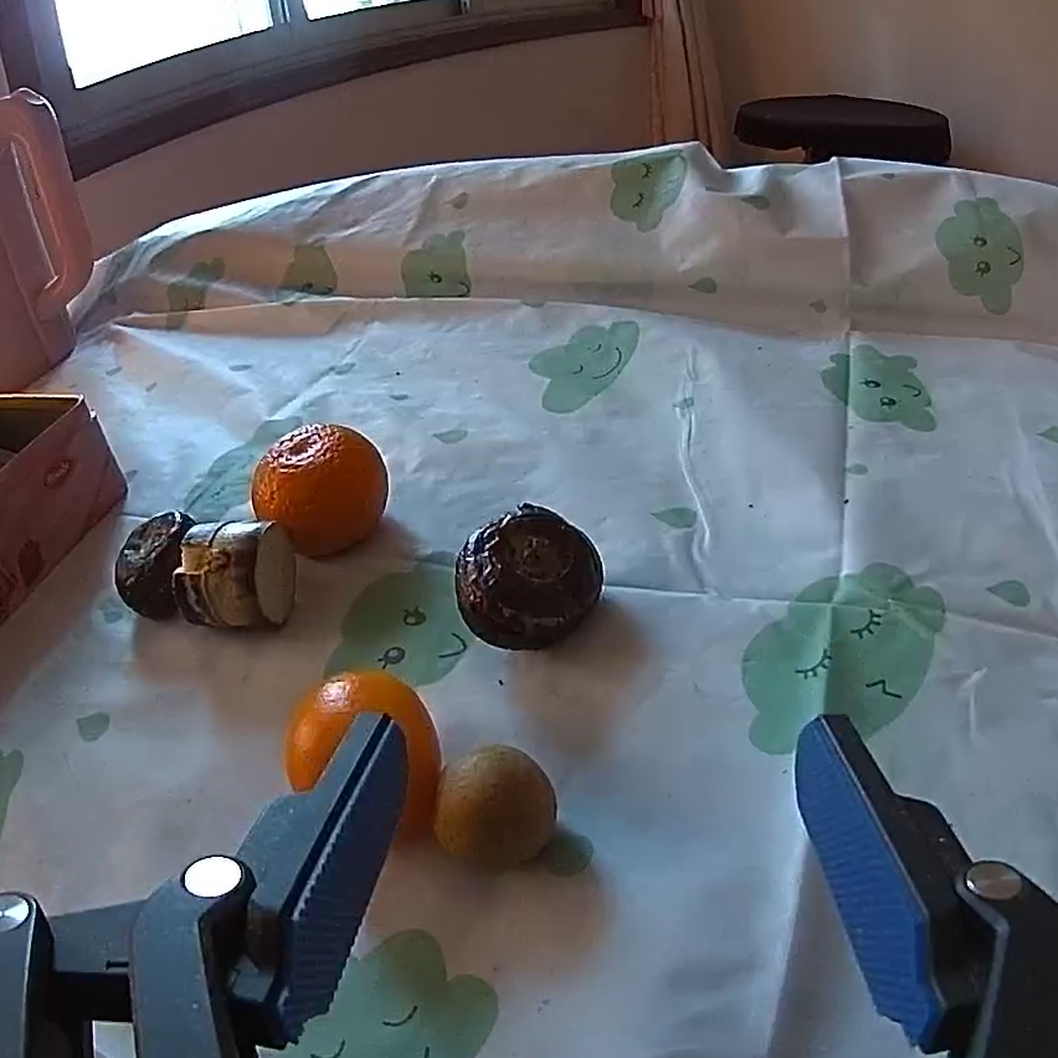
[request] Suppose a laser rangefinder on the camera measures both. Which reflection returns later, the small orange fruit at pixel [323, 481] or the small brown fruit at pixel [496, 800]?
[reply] the small orange fruit
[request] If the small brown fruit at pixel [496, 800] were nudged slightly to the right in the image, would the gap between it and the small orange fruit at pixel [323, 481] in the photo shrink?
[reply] no
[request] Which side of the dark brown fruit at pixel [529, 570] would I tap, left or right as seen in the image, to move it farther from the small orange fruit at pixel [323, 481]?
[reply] left
